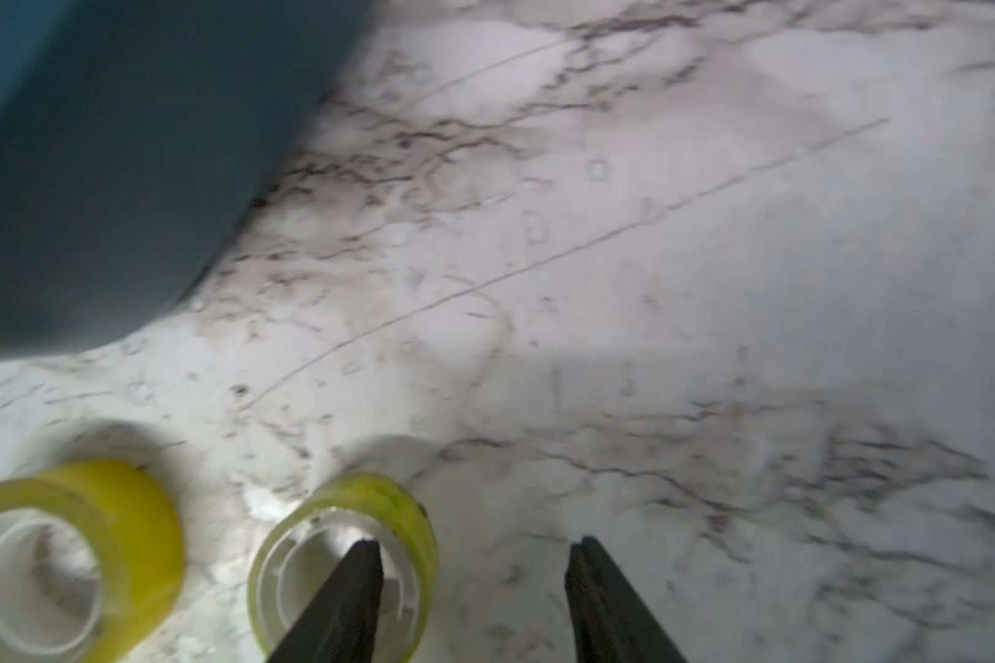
The tape roll at x=56, y=556: left or right of the hand?
A. left
B. right
A
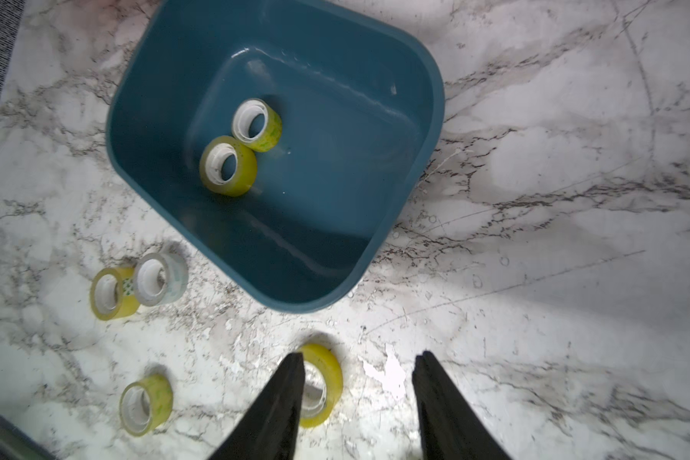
The tape roll at x=226, y=147: left or right of the hand?
A. left
B. right
A
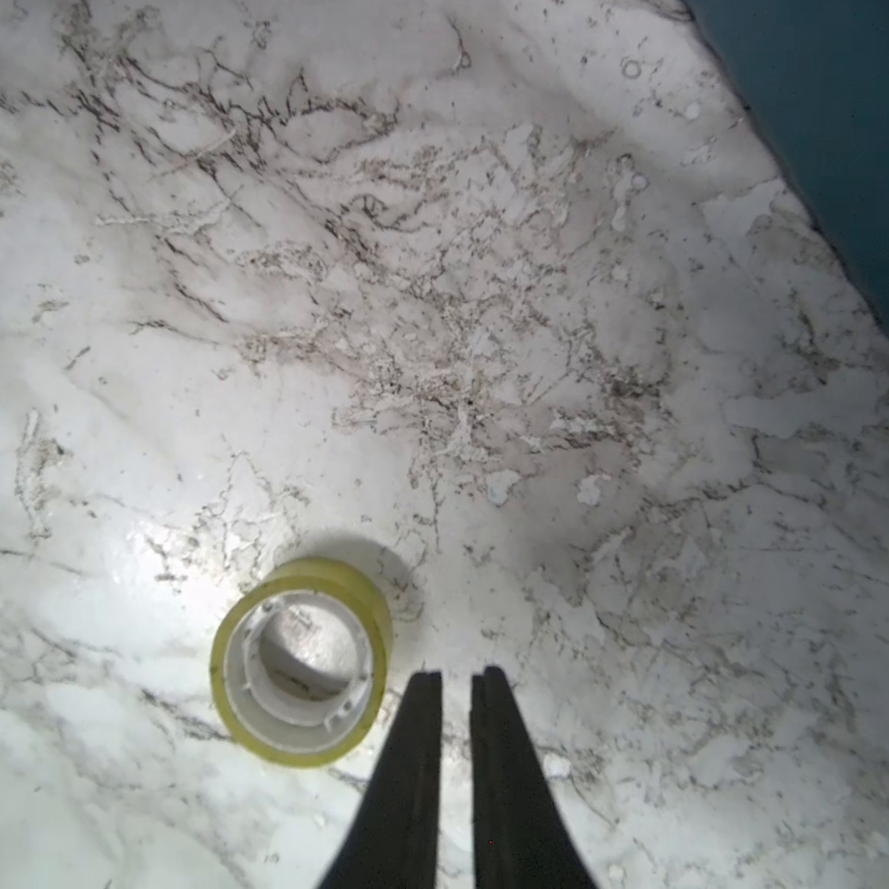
The tape roll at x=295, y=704: left or right of the hand?
A. left
B. right
A
